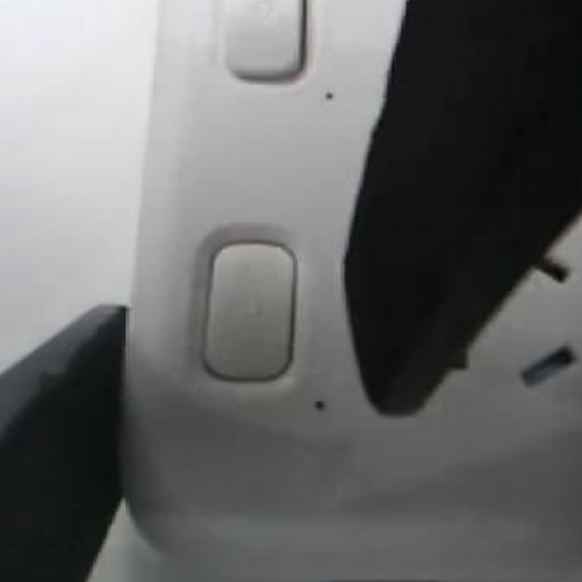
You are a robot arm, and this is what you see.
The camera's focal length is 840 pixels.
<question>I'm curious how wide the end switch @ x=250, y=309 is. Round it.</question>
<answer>1cm</answer>
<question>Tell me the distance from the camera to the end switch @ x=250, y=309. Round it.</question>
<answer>11cm</answer>
